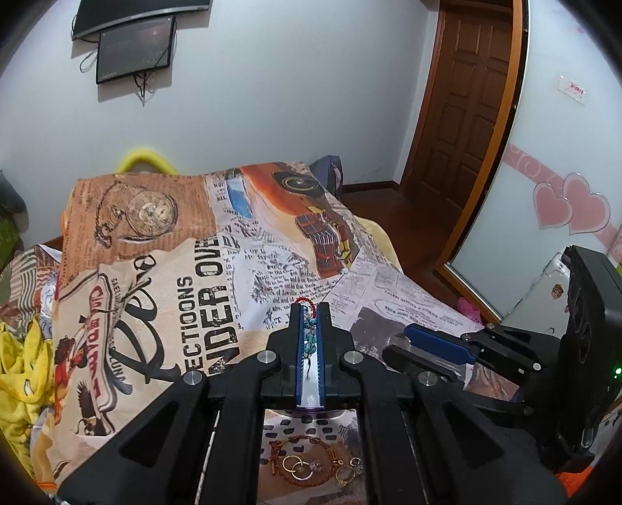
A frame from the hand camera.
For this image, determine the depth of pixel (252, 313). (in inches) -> 11.3 in.
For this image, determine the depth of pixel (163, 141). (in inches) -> 39.3 in.
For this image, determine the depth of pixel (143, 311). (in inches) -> 9.8 in.
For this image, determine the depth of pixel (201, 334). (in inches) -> 10.1 in.
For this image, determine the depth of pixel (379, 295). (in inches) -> 13.5 in.
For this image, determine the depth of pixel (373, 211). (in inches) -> 71.8 in.
